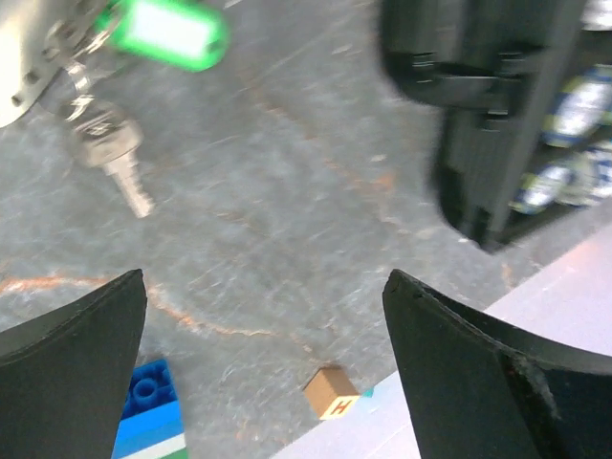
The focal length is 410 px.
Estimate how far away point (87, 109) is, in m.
0.158
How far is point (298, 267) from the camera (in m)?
0.267
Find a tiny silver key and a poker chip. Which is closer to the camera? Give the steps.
Tiny silver key: at (105, 129), depth ≈ 16.5 cm
Poker chip: at (587, 98), depth ≈ 19.8 cm
Depths: 16.5 < 19.8
Closer: tiny silver key
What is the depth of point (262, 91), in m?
0.185
